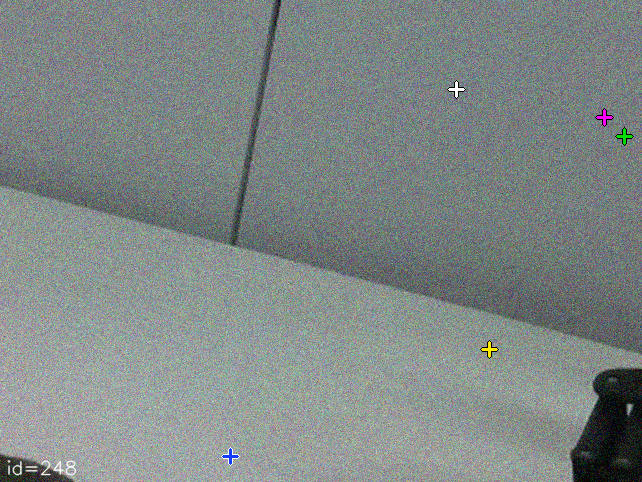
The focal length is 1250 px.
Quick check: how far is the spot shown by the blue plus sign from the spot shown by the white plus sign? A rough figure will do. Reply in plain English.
Around 39 centimetres.
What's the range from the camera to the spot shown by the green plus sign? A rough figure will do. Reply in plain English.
It's 84 centimetres away.
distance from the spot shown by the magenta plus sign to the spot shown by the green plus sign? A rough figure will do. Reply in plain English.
roughly 2 centimetres
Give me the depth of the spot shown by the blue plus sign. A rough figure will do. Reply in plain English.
Maybe 54 centimetres.
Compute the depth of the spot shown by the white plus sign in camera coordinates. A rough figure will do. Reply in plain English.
It's 86 centimetres away.
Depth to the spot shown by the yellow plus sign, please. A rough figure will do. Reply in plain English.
It's roughly 77 centimetres from the lens.
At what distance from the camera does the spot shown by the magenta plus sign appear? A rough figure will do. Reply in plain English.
Somewhere near 84 centimetres.
